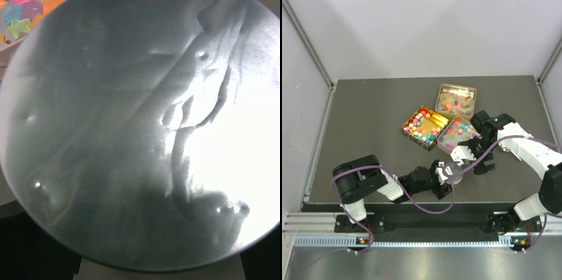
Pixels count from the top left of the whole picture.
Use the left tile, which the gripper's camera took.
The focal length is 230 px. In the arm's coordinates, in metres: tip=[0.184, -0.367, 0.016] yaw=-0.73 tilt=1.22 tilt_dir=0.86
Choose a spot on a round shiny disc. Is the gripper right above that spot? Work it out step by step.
Round shiny disc: at (156, 133)
Where the gripper would land: (160, 169)
Gap right in the image ≈ 0.006 m
Gap up in the image ≈ -0.012 m (measured in the arm's xy plane; from this camera angle, the point appears above the landing spot)
Image right, in the arm's axes = (cos(yaw), sin(yaw)) = (cos(-0.73), sin(-0.73)) = (0.745, -0.667)
Image up, in the arm's axes = (-sin(yaw), cos(yaw)) = (0.667, 0.745)
Move = gap right · image right + gap up · image up = 0.006 · (0.745, -0.667) + (-0.012) · (0.667, 0.745) = (-0.004, -0.013) m
Target = tip + move = (0.184, -0.367) + (-0.004, -0.013) = (0.180, -0.380) m
Distance to move = √((-0.004)² + (-0.013)²) = 0.014 m
Lined up (within 0.02 m)? 0.014 < 0.02, so yes
